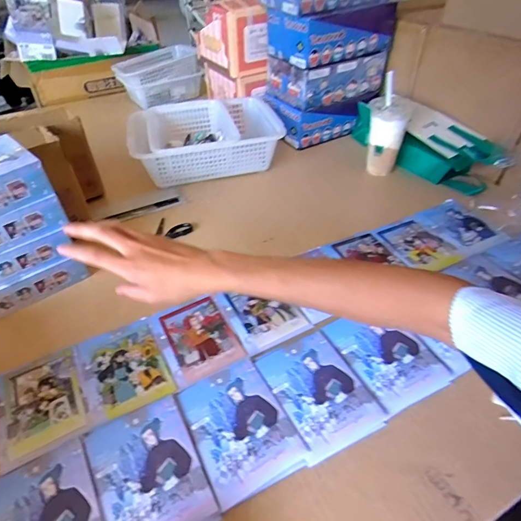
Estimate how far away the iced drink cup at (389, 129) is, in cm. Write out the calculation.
Opposite edges: (392, 70), (384, 176)
Real size ≈ 23.2 cm
Size in pixels = √((392 − 384)² + (176 − 70)²) = 106 px
Focal length ≈ 360 px
Distance = focal length × real size / size in pixels = 360 × 23.2 / 106 = 78.8 cm
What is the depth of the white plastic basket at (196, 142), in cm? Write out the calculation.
Opposite edges: (129, 153), (285, 127)
Real size ≈ 39.0 cm
Size in pixels = √((285 − 129)² + (153 − 127)²) = 158 px
Distance = focal length × real size / size in pixels = 360 × 39.0 / 158 = 88.9 cm
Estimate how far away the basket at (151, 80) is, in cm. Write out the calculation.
Opposite edges: (115, 77), (196, 51)
Real size ≈ 27.9 cm
Size in pixels = √((196 − 115)² + (77 − 51)²) = 85 px
Distance = focal length × real size / size in pixels = 360 × 27.9 / 85 = 118.2 cm
